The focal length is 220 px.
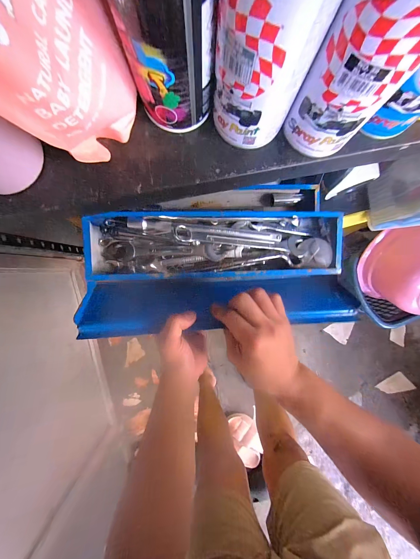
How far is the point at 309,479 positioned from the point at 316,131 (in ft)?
2.265

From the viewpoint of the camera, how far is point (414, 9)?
0.103 m

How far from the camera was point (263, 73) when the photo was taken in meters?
0.136

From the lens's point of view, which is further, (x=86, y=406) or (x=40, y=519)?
(x=86, y=406)

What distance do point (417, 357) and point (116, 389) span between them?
1.447 m

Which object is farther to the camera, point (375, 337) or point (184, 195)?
point (375, 337)

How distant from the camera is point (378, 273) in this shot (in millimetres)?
756

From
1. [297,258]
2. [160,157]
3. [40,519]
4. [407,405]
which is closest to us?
[160,157]

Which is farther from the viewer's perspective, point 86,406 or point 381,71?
point 86,406

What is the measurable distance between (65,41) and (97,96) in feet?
0.087

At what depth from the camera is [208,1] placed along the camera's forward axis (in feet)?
0.402

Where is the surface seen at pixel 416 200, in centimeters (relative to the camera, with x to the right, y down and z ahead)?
(42.1, -16.2, 45.8)

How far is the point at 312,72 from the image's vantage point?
0.155 meters

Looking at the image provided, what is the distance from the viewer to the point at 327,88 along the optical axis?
152mm

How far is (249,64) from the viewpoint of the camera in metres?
0.134

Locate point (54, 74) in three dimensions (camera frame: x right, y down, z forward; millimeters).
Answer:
(-84, -111, 122)

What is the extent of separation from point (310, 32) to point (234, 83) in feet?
0.160

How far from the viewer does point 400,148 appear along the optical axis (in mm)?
222

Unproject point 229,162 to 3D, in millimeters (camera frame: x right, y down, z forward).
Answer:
(19, -110, 211)

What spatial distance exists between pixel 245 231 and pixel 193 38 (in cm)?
25.1

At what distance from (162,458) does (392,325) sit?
2.962 feet

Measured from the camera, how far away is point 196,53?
14.4cm

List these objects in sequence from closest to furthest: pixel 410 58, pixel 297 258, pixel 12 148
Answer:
pixel 410 58 → pixel 12 148 → pixel 297 258
